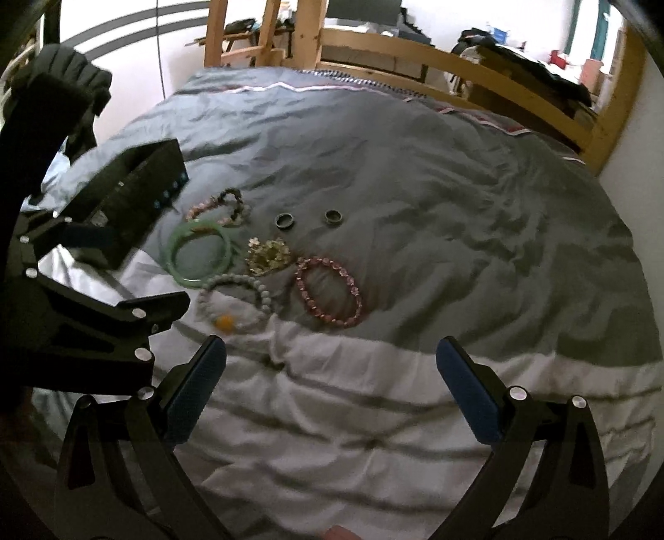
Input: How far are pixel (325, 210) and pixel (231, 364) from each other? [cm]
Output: 19.6 cm
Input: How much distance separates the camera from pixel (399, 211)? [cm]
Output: 29.6 cm
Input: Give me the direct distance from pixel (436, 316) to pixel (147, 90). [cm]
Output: 253.7 cm
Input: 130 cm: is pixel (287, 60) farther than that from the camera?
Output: no
